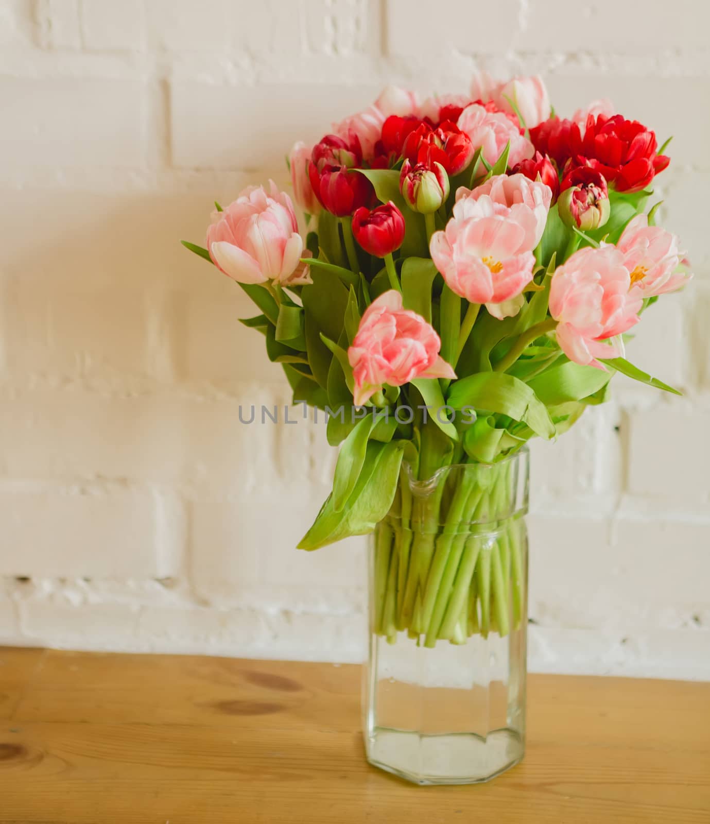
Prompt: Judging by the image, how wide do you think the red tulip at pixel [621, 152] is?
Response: I'd say 2.0 inches.

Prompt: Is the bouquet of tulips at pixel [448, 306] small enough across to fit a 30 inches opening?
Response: Yes

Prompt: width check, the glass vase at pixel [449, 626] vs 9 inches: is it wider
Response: No

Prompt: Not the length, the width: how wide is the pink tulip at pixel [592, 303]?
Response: Somewhere near 2.0 inches.

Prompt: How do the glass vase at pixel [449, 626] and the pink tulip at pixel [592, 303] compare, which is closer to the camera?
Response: The pink tulip is in front.

